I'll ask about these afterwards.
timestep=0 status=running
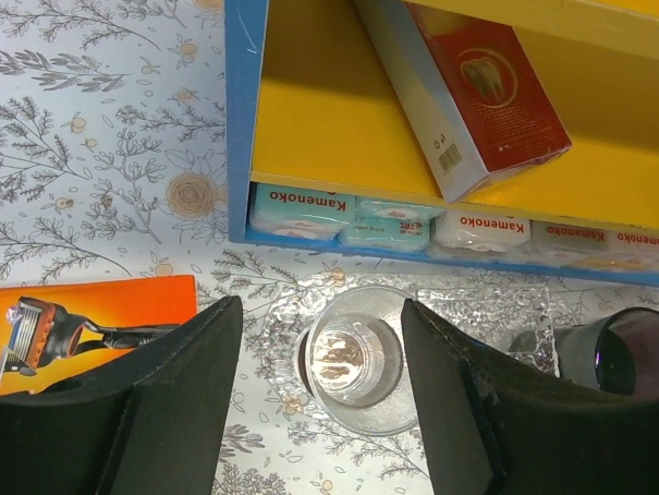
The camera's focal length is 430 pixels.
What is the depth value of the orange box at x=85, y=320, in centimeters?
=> 29.3 centimetres
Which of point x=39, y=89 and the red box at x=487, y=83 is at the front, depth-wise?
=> the red box at x=487, y=83
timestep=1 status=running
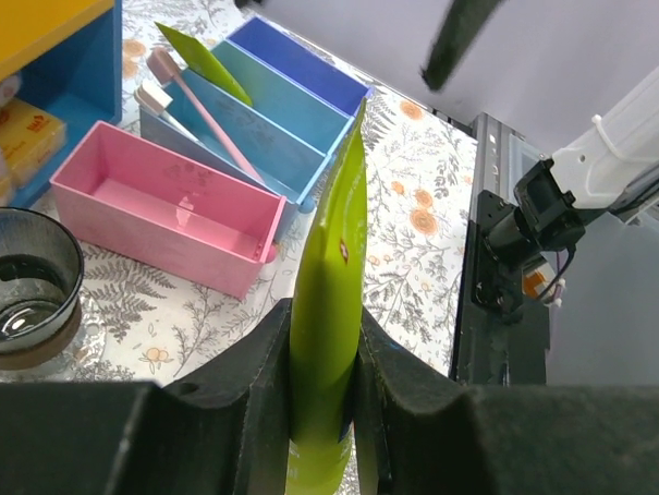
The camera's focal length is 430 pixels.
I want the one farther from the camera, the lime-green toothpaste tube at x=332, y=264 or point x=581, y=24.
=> point x=581, y=24
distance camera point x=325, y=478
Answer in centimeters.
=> 12.2 centimetres
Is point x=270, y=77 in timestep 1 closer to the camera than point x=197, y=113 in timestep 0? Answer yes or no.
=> no
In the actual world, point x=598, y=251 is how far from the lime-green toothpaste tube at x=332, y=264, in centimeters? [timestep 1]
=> 73.7 centimetres
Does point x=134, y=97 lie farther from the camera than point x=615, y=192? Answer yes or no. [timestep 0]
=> yes
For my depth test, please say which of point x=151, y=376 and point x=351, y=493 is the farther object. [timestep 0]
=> point x=351, y=493
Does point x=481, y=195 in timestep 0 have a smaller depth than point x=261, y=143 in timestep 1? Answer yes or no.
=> yes
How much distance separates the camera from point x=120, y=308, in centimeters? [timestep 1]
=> 35.0 centimetres
